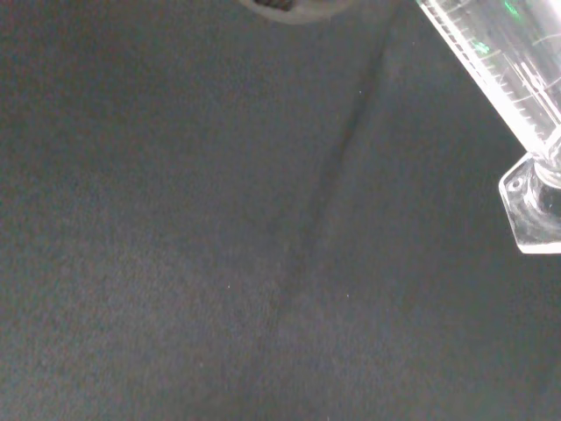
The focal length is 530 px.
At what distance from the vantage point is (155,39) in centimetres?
25.0

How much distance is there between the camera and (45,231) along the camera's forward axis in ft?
0.81

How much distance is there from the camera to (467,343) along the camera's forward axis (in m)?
0.36

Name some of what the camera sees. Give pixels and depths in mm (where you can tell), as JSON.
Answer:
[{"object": "cylinder", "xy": [491, 62]}, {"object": "cloth", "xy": [219, 246], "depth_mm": 279}]

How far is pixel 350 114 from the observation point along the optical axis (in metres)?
0.30

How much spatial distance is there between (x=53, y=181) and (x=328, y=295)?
6.25 inches

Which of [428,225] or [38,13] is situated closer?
[38,13]

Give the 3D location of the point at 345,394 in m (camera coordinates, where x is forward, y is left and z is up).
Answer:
(0.327, -0.038, -0.111)

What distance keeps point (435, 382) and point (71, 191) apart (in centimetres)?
25.4

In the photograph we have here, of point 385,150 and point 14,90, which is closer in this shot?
point 14,90

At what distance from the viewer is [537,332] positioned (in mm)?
383

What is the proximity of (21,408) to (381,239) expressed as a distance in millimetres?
207

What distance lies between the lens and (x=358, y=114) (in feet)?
0.98

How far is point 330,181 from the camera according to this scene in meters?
0.30

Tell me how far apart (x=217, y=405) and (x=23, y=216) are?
142 millimetres

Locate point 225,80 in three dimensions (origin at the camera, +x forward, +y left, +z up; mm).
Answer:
(266, 28, 65)

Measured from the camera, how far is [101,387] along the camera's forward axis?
0.879 feet

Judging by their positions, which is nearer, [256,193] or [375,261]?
[256,193]
